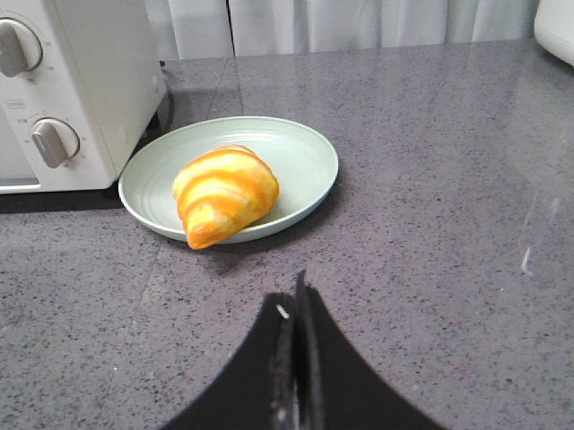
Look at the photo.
the bread_width: 8 cm
distance from camera to the bread: 32 cm
